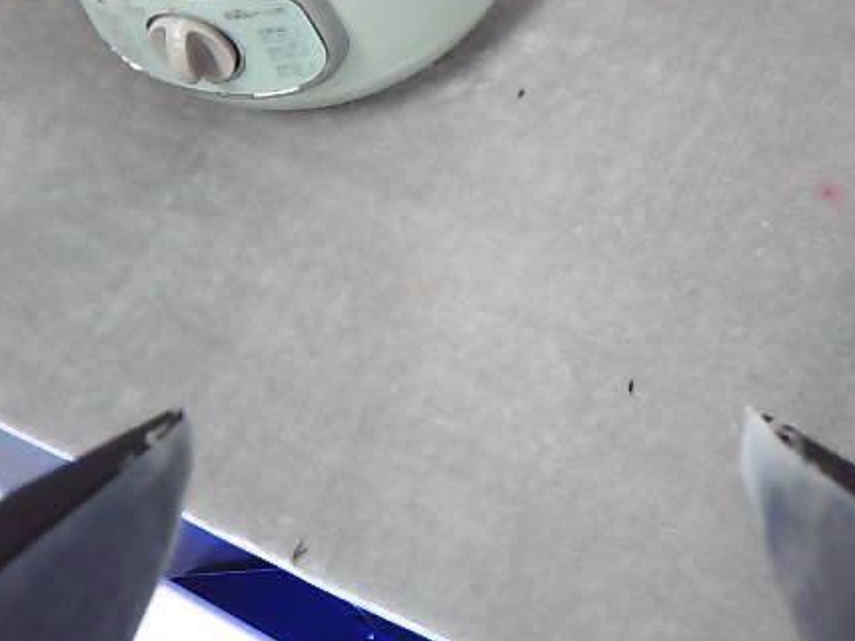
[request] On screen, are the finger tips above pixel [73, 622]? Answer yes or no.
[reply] Yes.
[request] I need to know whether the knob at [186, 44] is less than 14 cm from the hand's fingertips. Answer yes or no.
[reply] No.
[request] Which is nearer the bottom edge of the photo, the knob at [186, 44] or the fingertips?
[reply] The fingertips.
